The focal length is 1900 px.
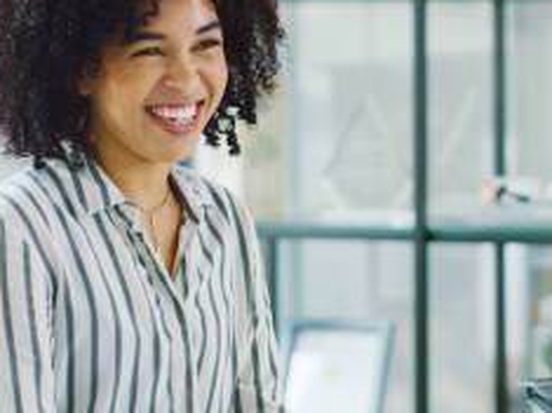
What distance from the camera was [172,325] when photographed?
2.27 metres

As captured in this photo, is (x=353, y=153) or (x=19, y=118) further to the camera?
(x=353, y=153)

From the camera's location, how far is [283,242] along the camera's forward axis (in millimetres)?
4407

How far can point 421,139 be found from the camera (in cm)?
375

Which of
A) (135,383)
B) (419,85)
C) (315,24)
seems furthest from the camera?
(315,24)

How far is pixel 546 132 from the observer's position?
14.2ft

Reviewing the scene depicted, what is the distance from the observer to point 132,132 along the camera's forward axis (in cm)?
235

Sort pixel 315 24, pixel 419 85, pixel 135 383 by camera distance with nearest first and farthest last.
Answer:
pixel 135 383 < pixel 419 85 < pixel 315 24

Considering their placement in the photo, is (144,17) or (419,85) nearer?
(144,17)

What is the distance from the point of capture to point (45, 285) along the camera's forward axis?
7.13 ft

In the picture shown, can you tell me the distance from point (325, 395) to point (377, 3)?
975 mm

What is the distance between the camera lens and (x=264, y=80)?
262 cm

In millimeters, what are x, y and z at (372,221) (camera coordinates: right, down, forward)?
(198, 31, 3920)

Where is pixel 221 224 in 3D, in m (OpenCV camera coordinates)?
(-0.07, 0.02, 2.44)

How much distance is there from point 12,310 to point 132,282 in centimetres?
17

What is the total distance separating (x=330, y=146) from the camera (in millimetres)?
4397

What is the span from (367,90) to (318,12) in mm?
218

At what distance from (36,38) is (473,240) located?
158 centimetres

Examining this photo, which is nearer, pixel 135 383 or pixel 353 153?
pixel 135 383

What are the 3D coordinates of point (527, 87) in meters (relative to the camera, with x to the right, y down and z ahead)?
(0.57, -0.27, 4.33)

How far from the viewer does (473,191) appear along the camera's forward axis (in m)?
4.34

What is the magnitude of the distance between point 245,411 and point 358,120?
68.8 inches

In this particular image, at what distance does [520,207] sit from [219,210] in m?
1.42
